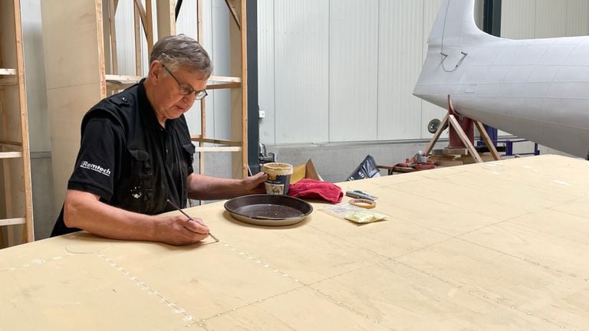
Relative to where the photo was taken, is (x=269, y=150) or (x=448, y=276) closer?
(x=448, y=276)

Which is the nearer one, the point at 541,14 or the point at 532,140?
the point at 532,140

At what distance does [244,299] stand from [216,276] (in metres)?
0.15

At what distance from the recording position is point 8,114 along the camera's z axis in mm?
2816

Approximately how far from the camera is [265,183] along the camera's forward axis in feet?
6.02

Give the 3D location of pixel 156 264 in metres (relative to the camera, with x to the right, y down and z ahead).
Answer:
(-0.37, 0.26, 1.13)

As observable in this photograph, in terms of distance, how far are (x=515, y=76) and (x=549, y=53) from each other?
381mm

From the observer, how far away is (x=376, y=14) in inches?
241

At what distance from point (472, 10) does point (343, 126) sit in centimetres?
217

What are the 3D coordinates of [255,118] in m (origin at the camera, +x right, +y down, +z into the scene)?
(-0.45, -0.53, 4.80)

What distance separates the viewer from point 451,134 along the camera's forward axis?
512 cm

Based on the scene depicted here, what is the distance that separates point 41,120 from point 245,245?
3.12 metres

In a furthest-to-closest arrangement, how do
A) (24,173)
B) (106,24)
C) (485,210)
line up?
1. (106,24)
2. (24,173)
3. (485,210)

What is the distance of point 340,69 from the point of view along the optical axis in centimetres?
591

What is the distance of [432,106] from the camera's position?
22.6 feet

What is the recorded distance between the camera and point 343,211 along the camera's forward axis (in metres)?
1.69

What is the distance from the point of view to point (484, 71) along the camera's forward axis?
493 centimetres

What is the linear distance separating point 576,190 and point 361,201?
122 cm

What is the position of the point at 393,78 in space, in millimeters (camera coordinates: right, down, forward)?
(1492, -1318, 6445)

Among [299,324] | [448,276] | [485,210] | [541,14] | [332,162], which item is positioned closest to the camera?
[299,324]

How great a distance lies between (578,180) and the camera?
242 cm

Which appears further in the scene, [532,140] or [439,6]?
[439,6]

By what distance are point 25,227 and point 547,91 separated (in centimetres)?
476
